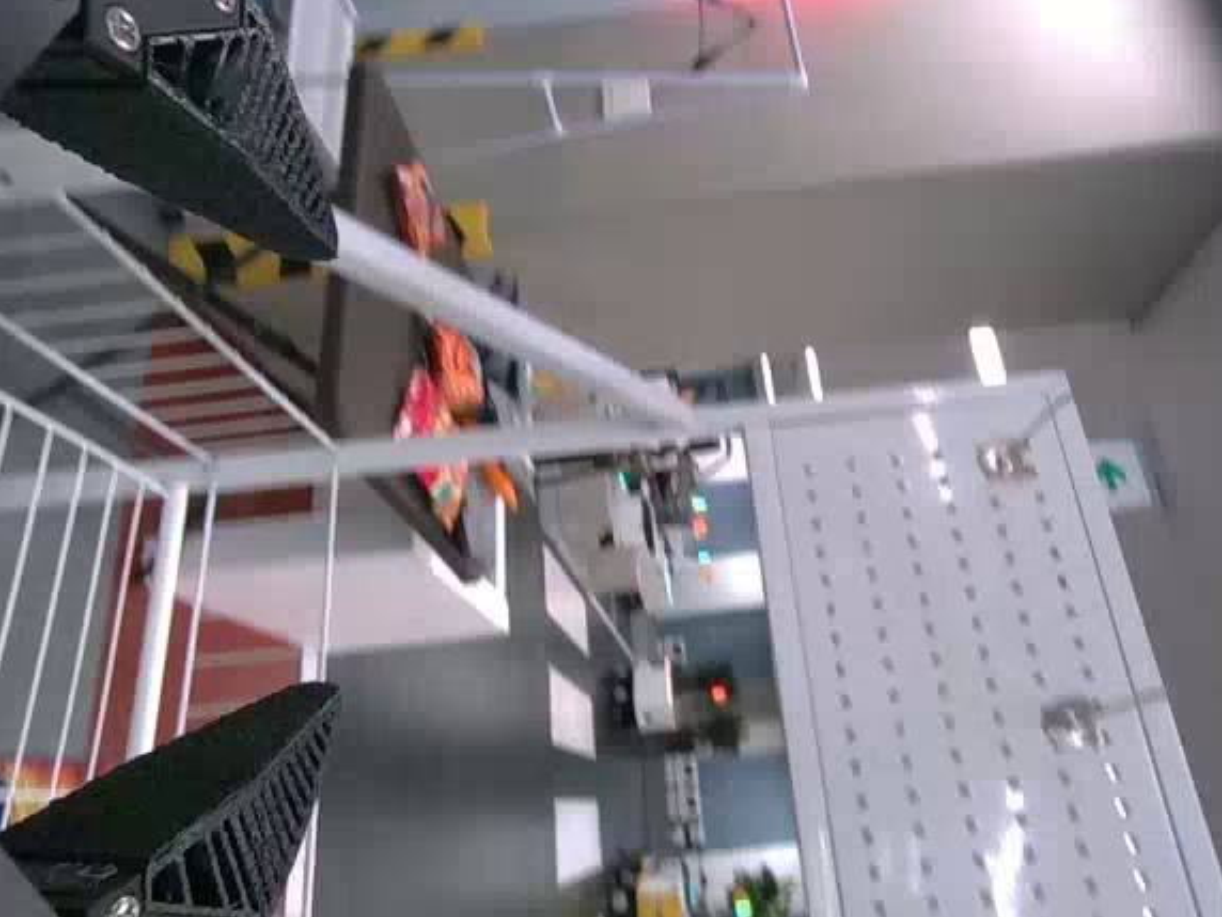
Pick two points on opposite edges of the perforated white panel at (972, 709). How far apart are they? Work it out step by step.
True size ≈ 19.1 cm
Endpoints: (788, 743), (1158, 676)
Size in pixels = √((1158 - 788)² + (743 - 676)²) = 376 px
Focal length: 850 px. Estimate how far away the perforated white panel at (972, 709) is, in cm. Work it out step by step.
Depth = focal length × true size / size in pixels = 850 × 19.1 / 376 = 43.2 cm
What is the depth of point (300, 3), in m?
1.83
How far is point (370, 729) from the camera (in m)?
3.00
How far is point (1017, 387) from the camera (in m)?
0.49
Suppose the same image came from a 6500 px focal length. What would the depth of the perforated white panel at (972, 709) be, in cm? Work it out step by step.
Depth = focal length × true size / size in pixels = 6500 × 19.1 / 376 = 330.2 cm
